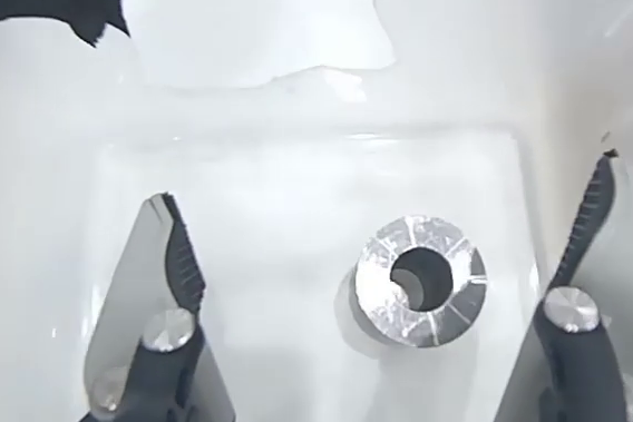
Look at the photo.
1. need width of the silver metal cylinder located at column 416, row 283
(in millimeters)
Probably around 38 millimeters.
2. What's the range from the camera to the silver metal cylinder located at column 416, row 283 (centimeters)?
Around 16.0 centimeters.
